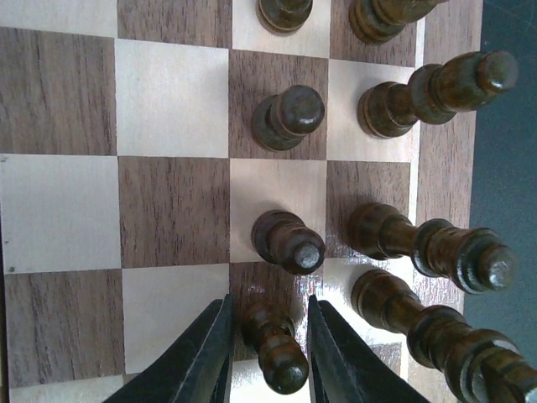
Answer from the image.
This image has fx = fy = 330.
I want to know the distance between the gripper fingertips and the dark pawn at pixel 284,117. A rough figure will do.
The dark pawn at pixel 284,117 is 6 cm away.
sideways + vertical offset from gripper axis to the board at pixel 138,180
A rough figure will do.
Go 4 cm to the left and 4 cm up.
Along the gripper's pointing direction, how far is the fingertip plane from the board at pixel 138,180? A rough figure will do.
The board at pixel 138,180: 1 cm.
